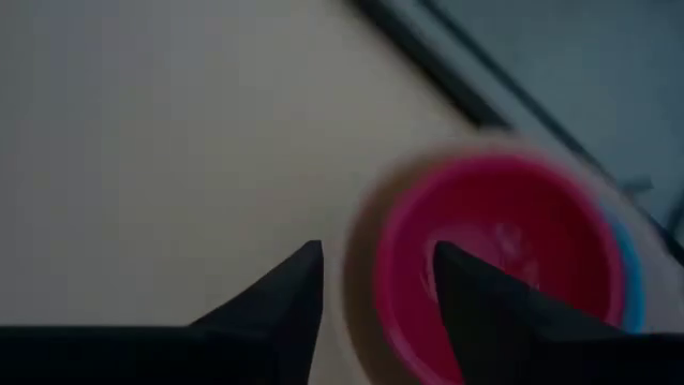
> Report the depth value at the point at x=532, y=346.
5.8 cm.
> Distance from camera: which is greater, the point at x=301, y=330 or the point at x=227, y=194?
The point at x=227, y=194.
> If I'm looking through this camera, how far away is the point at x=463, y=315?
8.3 cm.
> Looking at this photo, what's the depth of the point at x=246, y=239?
22.6 cm.
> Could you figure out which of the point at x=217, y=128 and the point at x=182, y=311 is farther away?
The point at x=217, y=128.
